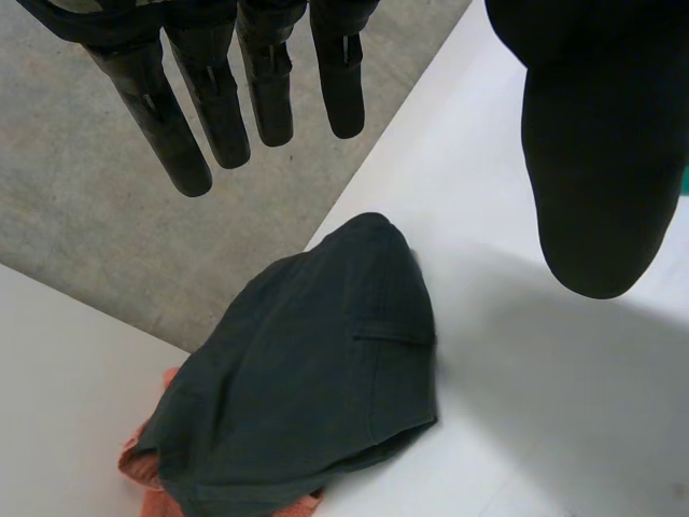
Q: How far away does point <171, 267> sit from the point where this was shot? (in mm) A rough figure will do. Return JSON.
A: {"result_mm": 663}
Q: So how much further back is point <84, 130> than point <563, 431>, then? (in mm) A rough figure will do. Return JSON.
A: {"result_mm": 397}
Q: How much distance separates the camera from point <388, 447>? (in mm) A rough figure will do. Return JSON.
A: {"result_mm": 255}
